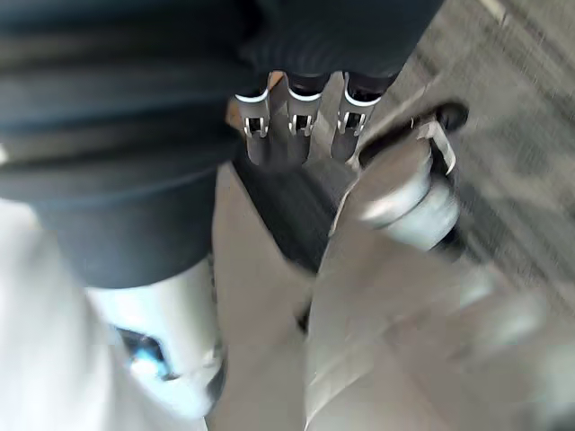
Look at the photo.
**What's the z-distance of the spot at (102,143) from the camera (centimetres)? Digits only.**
5.1

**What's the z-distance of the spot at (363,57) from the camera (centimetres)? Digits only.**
6.3

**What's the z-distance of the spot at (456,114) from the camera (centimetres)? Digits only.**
53.3

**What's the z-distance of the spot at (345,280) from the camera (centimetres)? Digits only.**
17.8

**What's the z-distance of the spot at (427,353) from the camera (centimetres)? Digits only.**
12.2

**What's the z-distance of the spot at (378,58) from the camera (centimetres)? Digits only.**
6.5

